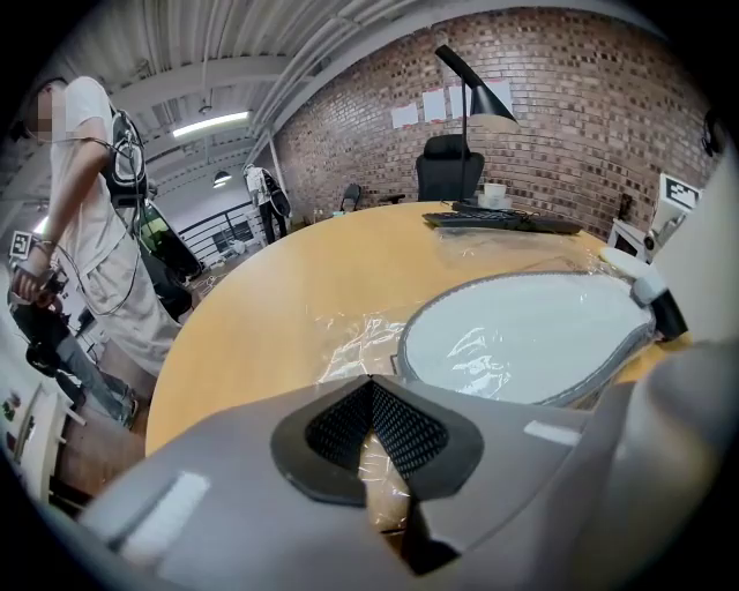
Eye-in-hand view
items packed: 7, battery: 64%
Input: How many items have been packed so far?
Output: 7 items
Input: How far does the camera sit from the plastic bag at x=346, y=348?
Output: 0.147 m.
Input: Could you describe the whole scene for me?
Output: A curved wooden table holds a large white item with a grey edge, some clear plastic wrapping, a keyboard and a black desk lamp. Behind it are a black office chair and a brick wall with papers stuck on it. On the left, people stand in an open room with pipes along the ceiling, and a grey gripper fills the bottom of the view.
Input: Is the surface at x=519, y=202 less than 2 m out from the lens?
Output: Yes.
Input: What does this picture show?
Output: It shows a fisheye view over a gripper towards a wooden table in a brick-walled workspace with people standing off to the left.
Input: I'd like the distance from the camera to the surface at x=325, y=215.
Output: 3.279 m.
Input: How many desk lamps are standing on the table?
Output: There is one desk lamp on the table.
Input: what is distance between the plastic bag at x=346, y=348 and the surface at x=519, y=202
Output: 1.759 m.
